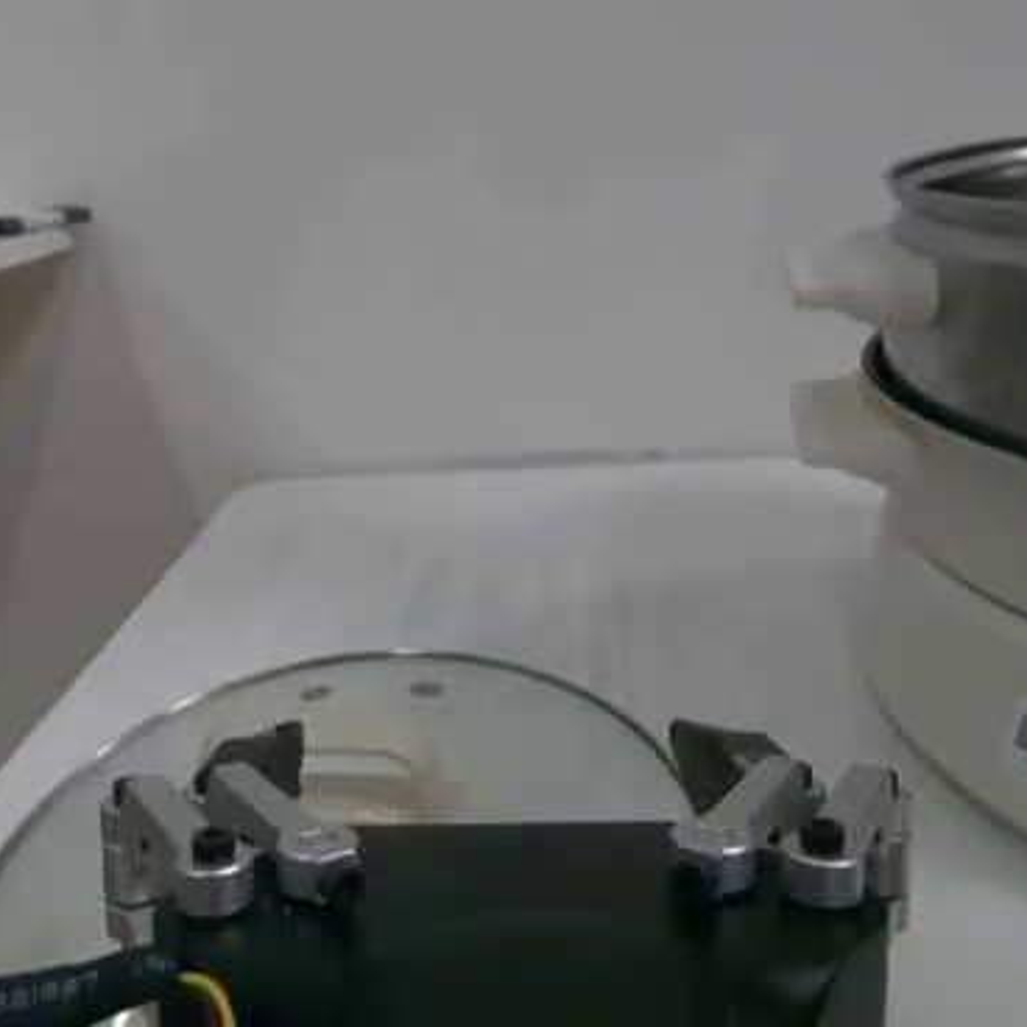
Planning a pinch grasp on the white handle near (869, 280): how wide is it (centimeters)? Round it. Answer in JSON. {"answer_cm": 5}
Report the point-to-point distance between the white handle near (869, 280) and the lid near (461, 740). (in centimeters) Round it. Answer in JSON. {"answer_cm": 24}
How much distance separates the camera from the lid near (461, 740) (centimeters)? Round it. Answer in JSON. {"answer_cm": 41}
